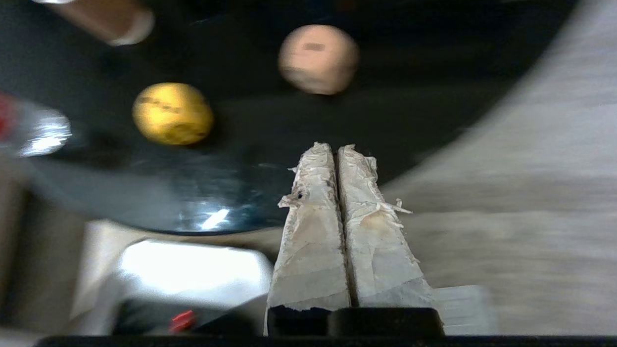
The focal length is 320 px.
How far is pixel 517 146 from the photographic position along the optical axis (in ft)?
1.82

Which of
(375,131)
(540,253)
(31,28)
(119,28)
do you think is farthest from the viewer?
(540,253)

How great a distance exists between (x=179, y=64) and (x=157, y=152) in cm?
11.9

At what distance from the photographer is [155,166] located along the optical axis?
0.37 meters

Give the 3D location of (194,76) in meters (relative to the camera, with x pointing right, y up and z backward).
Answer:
(-0.142, 0.120, -0.393)

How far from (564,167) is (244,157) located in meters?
0.53

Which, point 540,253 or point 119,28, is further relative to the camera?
point 540,253

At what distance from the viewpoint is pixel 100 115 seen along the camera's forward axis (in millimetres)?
409

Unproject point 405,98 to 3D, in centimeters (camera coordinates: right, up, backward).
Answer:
(9.8, 7.7, -32.7)

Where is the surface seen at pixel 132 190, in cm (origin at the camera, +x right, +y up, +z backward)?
(-20.4, -1.9, -36.7)

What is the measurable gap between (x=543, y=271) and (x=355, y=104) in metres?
0.54

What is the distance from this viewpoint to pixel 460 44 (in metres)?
0.33

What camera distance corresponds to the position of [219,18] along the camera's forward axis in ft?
1.34

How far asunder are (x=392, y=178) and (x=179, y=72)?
0.956 ft

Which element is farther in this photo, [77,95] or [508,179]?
[508,179]

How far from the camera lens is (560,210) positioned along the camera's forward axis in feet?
1.89

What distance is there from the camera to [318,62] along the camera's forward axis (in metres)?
0.30

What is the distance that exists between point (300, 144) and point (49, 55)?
0.42 m

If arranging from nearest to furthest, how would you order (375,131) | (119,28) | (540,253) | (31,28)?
(375,131) → (119,28) → (31,28) → (540,253)

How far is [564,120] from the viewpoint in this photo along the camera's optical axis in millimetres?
476

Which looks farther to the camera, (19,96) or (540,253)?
(540,253)

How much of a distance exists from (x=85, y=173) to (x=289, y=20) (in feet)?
1.02

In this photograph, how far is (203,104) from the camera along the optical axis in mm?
366
